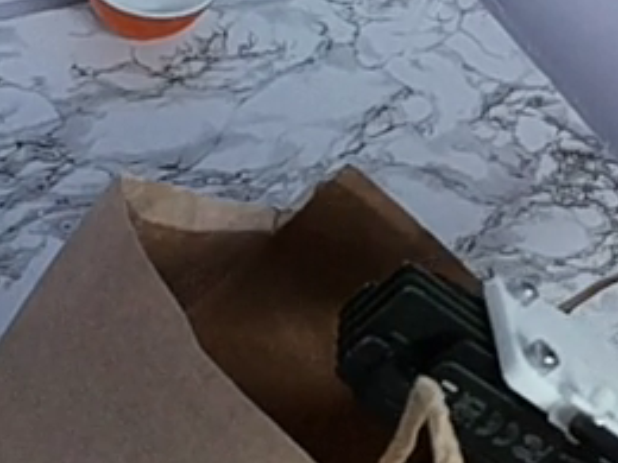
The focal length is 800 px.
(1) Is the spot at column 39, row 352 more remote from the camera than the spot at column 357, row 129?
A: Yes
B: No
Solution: B: No
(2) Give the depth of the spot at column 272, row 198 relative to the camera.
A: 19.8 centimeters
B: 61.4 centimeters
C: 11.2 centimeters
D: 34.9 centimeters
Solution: B: 61.4 centimeters
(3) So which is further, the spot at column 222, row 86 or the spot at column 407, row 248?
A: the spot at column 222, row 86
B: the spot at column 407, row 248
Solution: A: the spot at column 222, row 86
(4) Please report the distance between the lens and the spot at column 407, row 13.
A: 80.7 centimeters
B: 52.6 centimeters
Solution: A: 80.7 centimeters
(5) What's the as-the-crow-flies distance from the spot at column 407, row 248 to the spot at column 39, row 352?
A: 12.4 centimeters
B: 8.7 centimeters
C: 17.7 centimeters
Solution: A: 12.4 centimeters
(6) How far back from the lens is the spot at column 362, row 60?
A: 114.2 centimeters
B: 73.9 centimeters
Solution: B: 73.9 centimeters
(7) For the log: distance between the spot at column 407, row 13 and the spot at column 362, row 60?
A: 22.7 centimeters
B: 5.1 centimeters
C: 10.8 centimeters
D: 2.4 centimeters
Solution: C: 10.8 centimeters
